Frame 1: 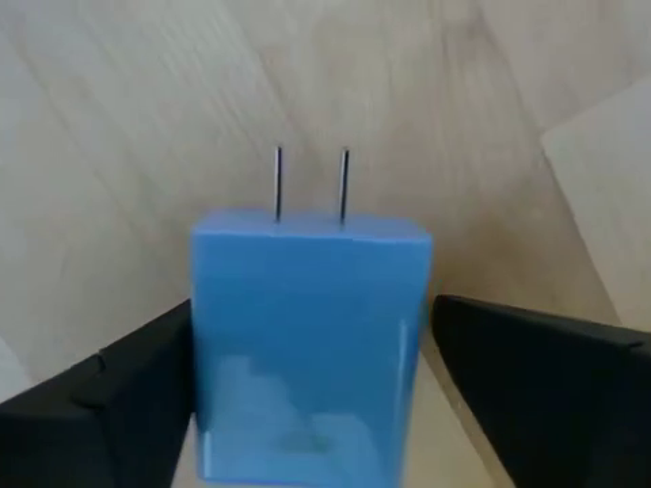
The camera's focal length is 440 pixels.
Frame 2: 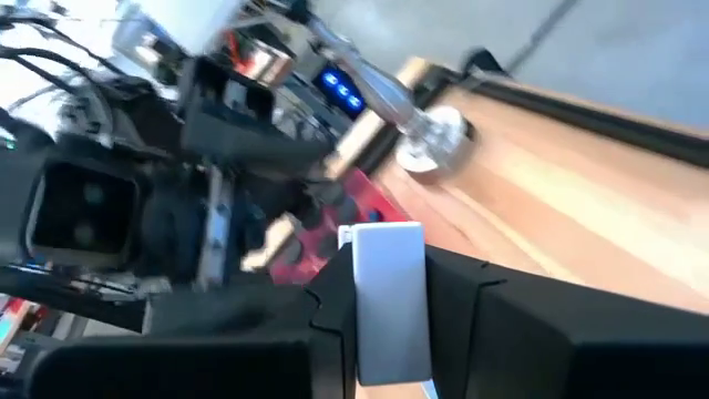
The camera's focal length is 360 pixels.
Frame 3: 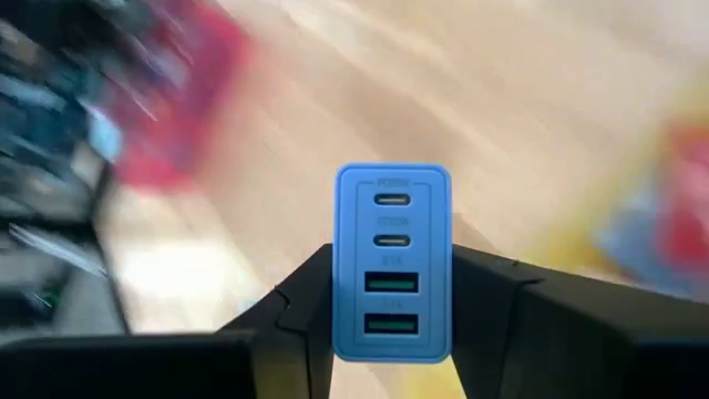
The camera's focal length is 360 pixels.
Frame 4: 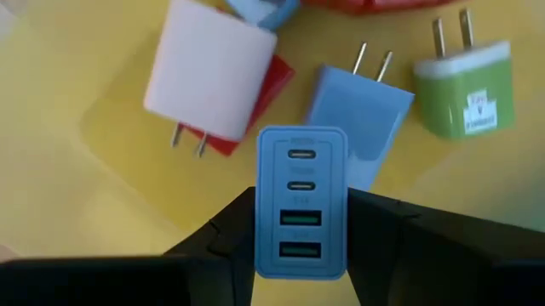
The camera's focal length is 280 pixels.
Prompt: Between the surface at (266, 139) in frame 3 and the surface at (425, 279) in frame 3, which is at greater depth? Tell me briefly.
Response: I think the surface at (266, 139) in frame 3.

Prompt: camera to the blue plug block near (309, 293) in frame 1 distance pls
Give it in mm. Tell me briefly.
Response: Approximately 81 millimeters.

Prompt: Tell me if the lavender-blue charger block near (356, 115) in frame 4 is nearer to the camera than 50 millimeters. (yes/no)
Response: No.

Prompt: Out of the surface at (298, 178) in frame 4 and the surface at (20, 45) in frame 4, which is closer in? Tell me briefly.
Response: The surface at (298, 178) in frame 4 is nearer.

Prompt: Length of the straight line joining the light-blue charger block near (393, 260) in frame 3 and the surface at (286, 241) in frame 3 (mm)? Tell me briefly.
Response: Close to 296 millimeters.

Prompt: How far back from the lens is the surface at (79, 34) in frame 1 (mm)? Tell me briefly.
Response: About 94 millimeters.

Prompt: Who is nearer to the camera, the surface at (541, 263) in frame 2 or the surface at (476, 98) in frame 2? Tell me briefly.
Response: The nearer one is the surface at (541, 263) in frame 2.

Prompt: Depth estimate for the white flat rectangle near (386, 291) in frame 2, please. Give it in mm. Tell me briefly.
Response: I'd say 82 millimeters.

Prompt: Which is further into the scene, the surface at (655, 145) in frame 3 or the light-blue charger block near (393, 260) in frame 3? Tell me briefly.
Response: The more distant is the surface at (655, 145) in frame 3.

